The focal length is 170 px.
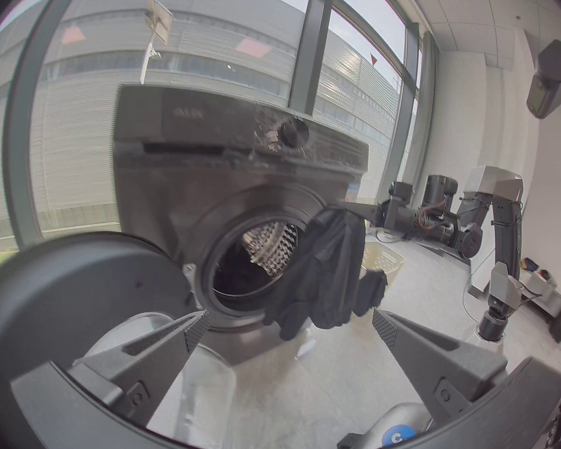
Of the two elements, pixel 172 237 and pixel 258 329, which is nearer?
pixel 172 237

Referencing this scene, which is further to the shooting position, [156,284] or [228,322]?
[228,322]

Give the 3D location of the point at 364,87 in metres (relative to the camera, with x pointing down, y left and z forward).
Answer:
(-1.173, -0.707, 1.150)

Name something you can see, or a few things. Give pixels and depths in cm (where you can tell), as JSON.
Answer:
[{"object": "drum", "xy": [247, 267], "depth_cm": 63.7}, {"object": "hanging garment", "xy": [327, 269]}, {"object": "basket", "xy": [380, 260], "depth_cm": 102.4}]

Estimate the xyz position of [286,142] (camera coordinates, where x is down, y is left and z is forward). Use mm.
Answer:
(-154, -11, 308)

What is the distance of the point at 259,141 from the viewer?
0.917 ft

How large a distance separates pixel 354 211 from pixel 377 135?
173.7cm

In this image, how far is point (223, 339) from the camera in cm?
45.1

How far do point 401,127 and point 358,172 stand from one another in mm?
1909

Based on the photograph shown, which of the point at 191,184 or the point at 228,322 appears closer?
the point at 191,184

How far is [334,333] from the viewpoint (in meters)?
0.78

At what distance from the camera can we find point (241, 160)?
282 millimetres

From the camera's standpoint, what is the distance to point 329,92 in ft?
3.28

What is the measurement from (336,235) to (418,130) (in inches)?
94.16

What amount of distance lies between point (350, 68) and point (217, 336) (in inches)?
70.27

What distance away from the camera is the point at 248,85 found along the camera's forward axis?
0.77 metres

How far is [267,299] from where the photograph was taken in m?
0.54

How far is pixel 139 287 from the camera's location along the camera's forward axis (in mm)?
145
